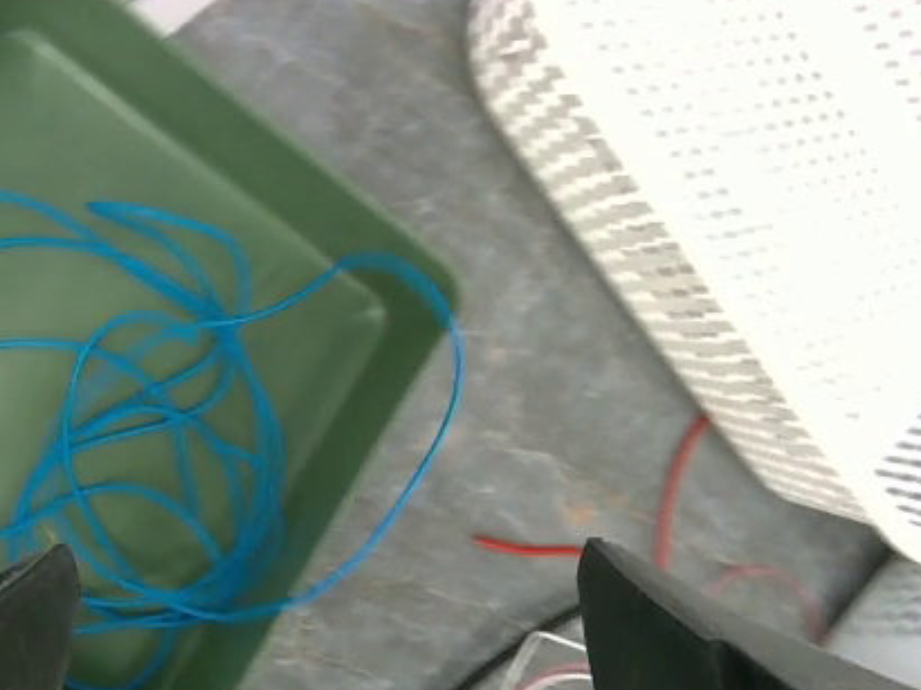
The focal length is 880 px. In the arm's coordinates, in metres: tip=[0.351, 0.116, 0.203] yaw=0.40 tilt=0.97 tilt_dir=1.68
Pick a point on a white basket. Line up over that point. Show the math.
White basket: pixel (776, 115)
Spot straight below the gripper: (139, 525)
Offset right in the image ≈ 0.306 m
Offset up in the image ≈ 0.193 m
Image right, in the arm's axes = (cos(yaw), sin(yaw)) = (cos(0.40), sin(0.40)) = (0.921, 0.389)
Image up, in the arm's axes = (-sin(yaw), cos(yaw)) = (-0.389, 0.921)
Move = offset right · image right + offset up · image up = 0.306 · (0.921, 0.389) + 0.193 · (-0.389, 0.921) = (0.207, 0.297) m
Target = tip + move = (0.351, 0.116) + (0.207, 0.297) = (0.558, 0.413) m
Length of the move = √(0.207² + 0.297²) = 0.362 m
Lined up already (within 0.02 m)? 0.362 ≥ 0.02, so no
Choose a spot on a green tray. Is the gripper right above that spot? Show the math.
Green tray: pixel (41, 93)
Spot straight below the gripper: (139, 525)
Offset right in the image ≈ -0.036 m
Offset up in the image ≈ 0.152 m
Image right, in the arm's axes = (cos(yaw), sin(yaw)) = (cos(0.40), sin(0.40)) = (0.921, 0.389)
Image up, in the arm's axes = (-sin(yaw), cos(yaw)) = (-0.389, 0.921)
Move = offset right · image right + offset up · image up = -0.036 · (0.921, 0.389) + 0.152 · (-0.389, 0.921) = (-0.092, 0.126) m
Target = tip + move = (0.351, 0.116) + (-0.092, 0.126) = (0.259, 0.242) m
Length of the move = √((-0.092)² + 0.126²) = 0.156 m
Lined up (within 0.02 m)? 0.156 ≥ 0.02, so no
